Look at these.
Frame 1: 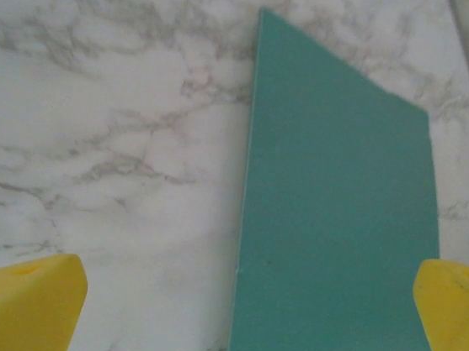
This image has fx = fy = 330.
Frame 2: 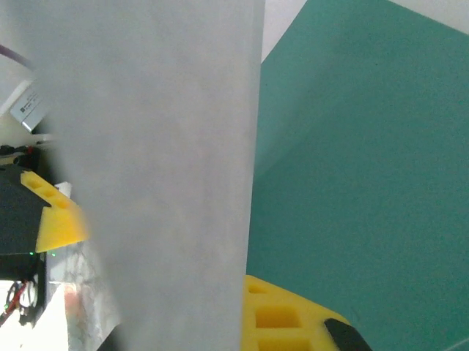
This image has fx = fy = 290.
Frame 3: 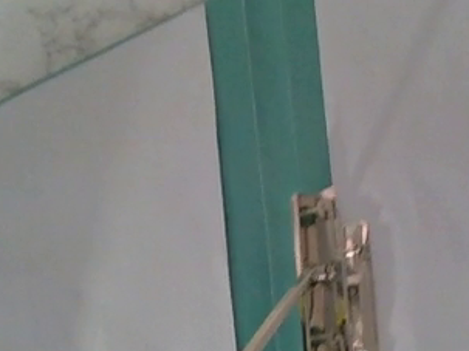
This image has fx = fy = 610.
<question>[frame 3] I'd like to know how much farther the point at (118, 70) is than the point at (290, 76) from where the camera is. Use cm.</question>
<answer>8.1 cm more distance.</answer>
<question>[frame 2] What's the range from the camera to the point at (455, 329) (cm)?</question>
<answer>The camera is 12.3 cm from the point at (455, 329).</answer>
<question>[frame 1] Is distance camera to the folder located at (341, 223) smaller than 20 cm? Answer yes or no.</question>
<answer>No.</answer>
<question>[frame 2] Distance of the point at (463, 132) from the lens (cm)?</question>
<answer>14.2 cm.</answer>
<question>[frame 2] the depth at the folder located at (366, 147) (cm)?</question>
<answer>Roughly 17.3 cm.</answer>
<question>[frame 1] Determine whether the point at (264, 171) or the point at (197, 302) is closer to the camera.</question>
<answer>The point at (197, 302), it seems.</answer>
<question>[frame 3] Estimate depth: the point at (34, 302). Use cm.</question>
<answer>The depth is 36.7 cm.</answer>
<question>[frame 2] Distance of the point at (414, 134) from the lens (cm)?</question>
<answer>Its depth is about 15.7 cm.</answer>
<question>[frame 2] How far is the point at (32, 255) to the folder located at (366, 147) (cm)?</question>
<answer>Around 54.0 cm, point to point.</answer>
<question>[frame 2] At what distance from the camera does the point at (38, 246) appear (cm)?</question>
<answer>Roughly 19.8 cm from the viewpoint.</answer>
